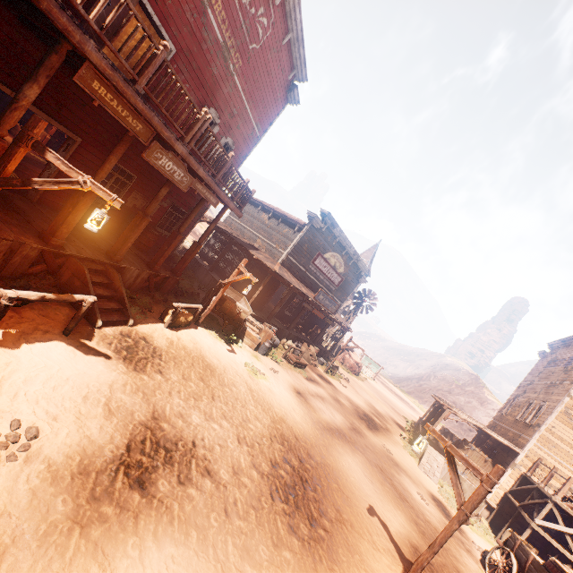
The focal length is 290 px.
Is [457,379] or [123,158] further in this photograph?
[457,379]

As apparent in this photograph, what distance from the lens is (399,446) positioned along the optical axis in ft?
55.9

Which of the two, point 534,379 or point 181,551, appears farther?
point 534,379

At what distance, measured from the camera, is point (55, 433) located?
161 inches

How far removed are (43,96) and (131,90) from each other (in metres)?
3.63

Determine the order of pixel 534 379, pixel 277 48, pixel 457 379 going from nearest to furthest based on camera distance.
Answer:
1. pixel 277 48
2. pixel 534 379
3. pixel 457 379

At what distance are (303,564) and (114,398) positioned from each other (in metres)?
4.47

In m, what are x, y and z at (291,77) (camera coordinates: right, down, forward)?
(0.25, -10.67, 14.62)

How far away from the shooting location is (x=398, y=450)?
16.0 meters

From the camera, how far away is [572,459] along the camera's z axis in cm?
1481

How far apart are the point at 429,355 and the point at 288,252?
7580 centimetres

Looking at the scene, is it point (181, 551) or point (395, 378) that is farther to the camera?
point (395, 378)

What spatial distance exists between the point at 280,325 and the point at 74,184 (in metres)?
15.8

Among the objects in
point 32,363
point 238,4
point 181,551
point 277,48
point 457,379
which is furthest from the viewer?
point 457,379

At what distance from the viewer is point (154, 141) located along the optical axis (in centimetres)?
664

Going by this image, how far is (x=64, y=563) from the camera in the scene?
9.73 ft

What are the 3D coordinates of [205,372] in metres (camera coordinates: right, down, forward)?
(-2.46, 2.63, 8.71)

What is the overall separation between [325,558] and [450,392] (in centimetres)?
6386

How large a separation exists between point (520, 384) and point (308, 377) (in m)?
20.1

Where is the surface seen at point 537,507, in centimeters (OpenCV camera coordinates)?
(1109, 974, 1265)

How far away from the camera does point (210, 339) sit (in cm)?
1143

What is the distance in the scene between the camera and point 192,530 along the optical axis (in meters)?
4.19

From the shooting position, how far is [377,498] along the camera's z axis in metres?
9.12
